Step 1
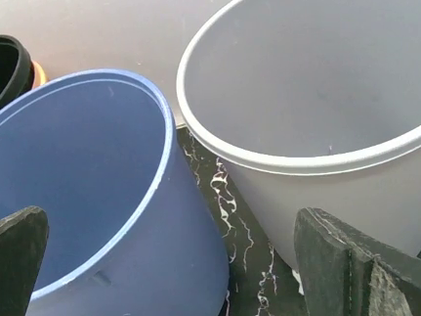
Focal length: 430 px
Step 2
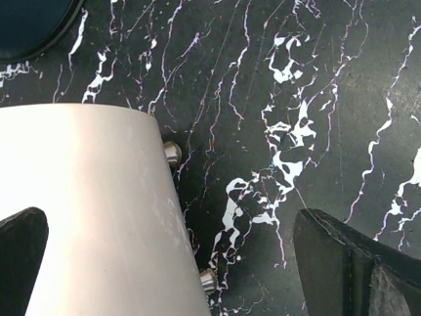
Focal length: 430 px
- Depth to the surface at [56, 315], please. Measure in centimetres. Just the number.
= 20.6
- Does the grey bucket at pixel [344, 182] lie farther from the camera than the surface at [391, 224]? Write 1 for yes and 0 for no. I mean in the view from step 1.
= 0
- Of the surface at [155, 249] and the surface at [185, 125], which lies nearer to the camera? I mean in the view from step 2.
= surface at [155, 249]
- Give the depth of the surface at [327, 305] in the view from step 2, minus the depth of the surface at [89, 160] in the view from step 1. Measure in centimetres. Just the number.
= -38.2
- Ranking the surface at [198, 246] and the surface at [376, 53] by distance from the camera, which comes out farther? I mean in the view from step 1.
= surface at [376, 53]
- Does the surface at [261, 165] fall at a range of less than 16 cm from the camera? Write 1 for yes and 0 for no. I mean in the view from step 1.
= 0
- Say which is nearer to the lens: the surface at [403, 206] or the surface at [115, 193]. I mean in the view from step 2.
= surface at [115, 193]
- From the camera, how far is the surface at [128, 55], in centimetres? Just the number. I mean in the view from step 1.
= 66.7
